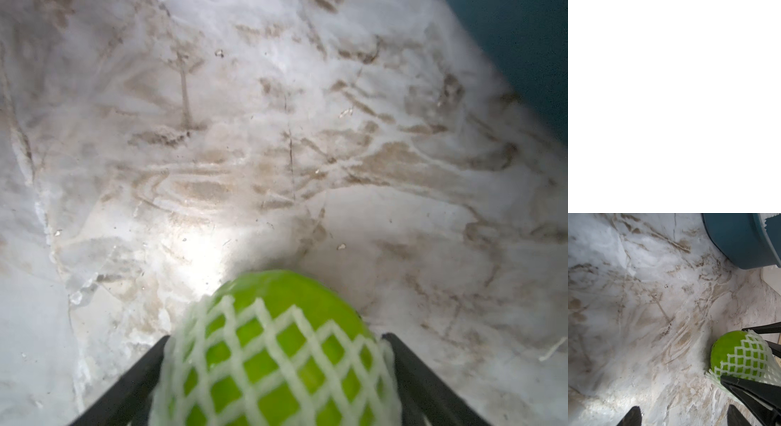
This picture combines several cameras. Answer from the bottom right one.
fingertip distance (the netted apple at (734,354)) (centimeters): 9.7
